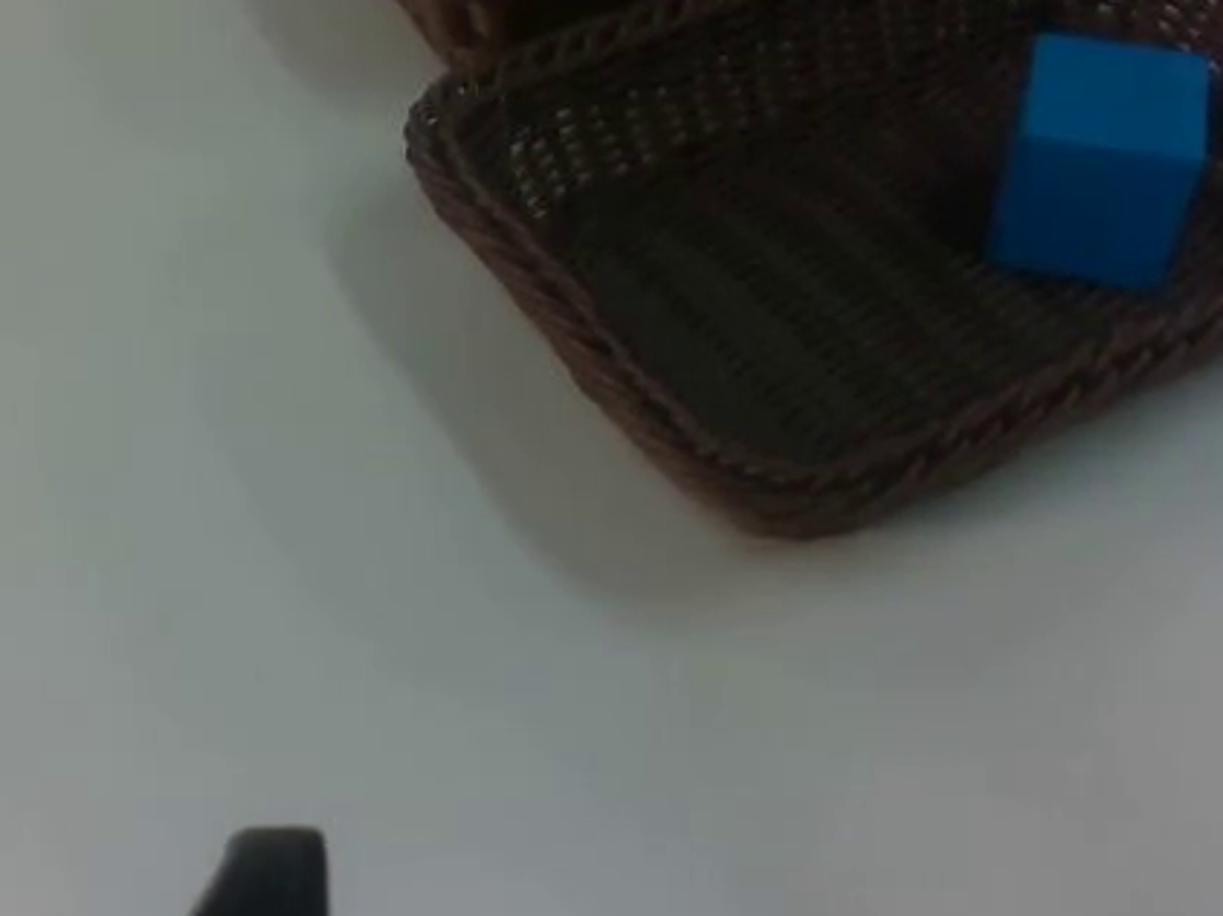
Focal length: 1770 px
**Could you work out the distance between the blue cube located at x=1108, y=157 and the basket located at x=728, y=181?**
11.5 cm.

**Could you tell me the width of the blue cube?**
5.0 cm.

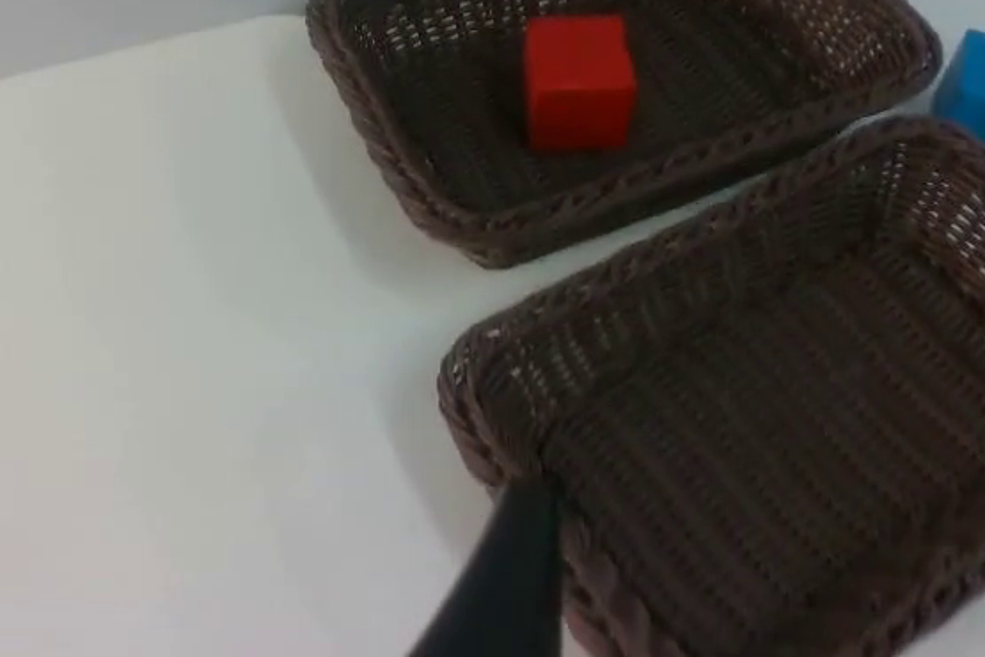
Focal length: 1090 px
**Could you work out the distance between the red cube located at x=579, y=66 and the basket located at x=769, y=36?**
15.1 cm.

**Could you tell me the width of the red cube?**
5.3 cm.

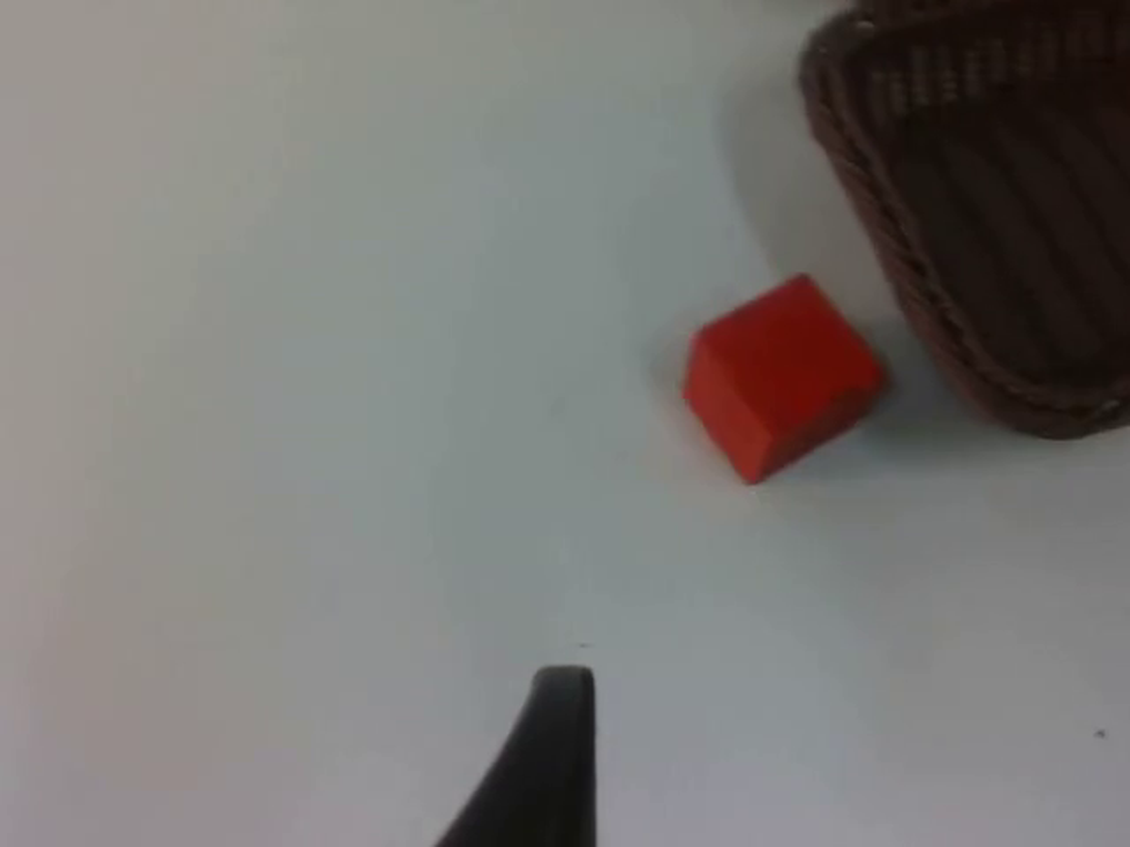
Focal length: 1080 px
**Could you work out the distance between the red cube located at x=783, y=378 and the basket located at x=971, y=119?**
17.5 cm.

